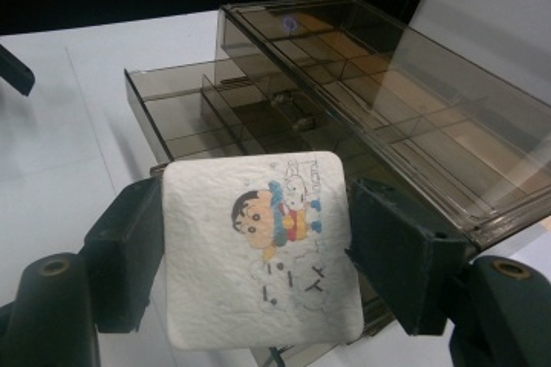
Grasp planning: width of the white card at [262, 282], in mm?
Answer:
around 46 millimetres
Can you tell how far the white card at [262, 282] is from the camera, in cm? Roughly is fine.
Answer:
around 8 centimetres
